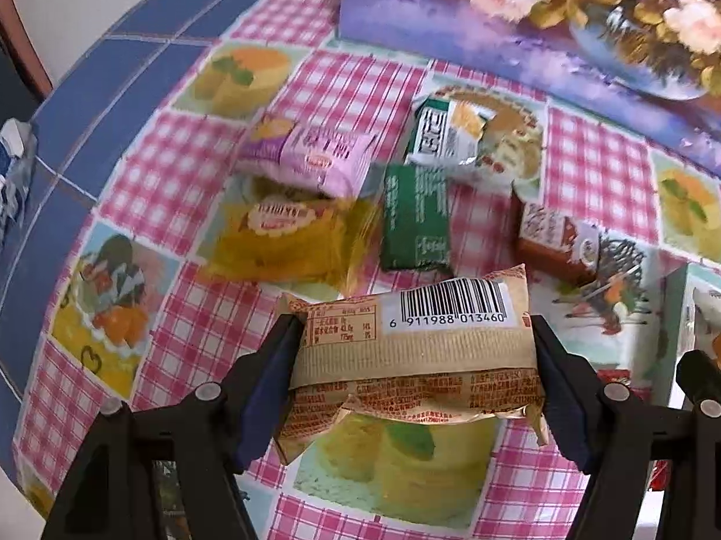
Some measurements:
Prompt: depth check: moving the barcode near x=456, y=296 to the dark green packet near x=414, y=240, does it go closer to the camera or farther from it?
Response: farther

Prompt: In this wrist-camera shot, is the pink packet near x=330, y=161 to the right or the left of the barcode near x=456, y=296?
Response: left

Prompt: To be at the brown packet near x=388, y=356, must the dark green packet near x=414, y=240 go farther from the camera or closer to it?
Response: closer

